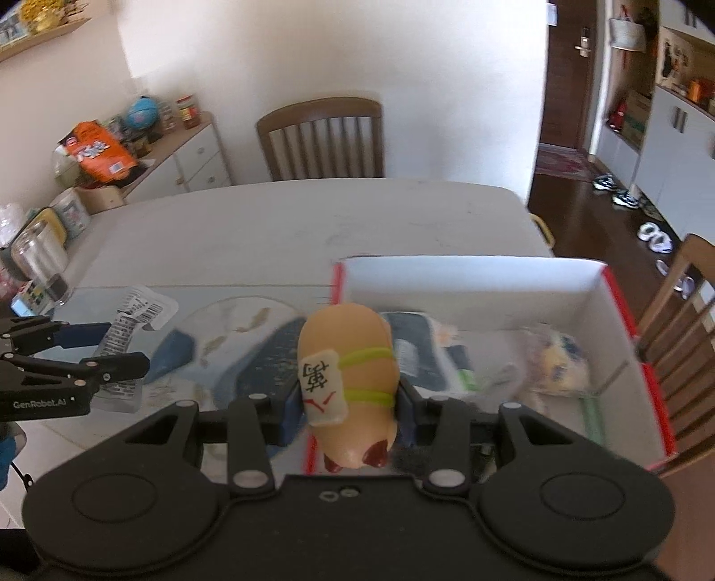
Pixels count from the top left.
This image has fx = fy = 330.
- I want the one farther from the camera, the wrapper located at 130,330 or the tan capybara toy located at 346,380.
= wrapper
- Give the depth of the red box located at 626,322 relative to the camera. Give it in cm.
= 22.9
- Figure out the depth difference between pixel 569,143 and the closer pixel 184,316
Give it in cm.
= 182.6
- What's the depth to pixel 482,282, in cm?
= 31.2
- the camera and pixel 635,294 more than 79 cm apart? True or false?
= True
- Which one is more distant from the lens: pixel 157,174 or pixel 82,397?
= pixel 157,174
